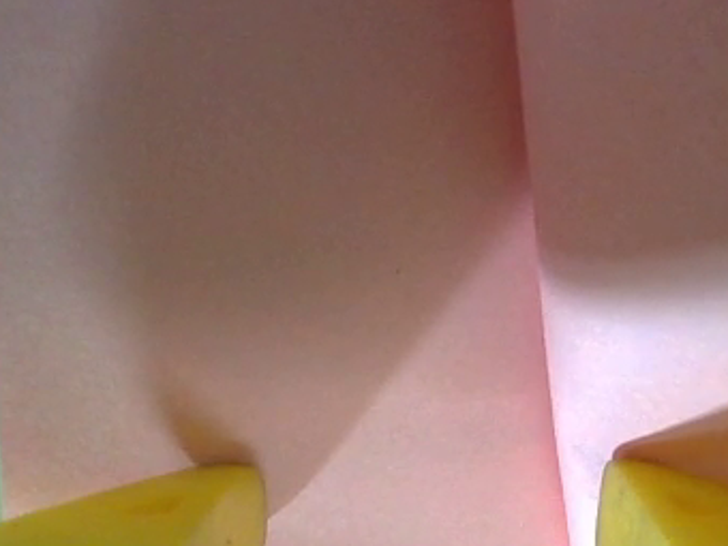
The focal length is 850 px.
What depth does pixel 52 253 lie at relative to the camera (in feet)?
0.232

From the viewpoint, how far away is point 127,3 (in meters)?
0.061

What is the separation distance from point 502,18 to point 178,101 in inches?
1.10

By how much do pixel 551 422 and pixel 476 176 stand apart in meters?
0.038

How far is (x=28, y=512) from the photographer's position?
0.079 meters

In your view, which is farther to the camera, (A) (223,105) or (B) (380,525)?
(B) (380,525)

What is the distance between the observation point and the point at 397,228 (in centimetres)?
7.9

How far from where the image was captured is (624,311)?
0.297 feet

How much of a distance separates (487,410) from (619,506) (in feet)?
0.060

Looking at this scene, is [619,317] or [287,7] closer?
[287,7]

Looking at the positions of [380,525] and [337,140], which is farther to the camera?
[380,525]

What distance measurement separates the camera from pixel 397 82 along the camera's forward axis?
0.233ft

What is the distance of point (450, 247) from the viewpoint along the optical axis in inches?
3.25

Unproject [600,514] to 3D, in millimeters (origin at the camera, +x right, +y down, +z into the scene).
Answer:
(26, 26, 93)

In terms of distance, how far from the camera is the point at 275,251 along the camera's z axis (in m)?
0.076

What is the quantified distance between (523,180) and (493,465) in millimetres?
40

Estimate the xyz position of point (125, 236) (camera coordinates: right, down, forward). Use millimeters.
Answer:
(-20, -3, 71)

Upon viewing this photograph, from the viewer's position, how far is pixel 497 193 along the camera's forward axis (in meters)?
0.081

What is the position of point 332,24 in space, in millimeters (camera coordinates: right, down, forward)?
(-2, -20, 66)

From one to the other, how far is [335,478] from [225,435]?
15mm
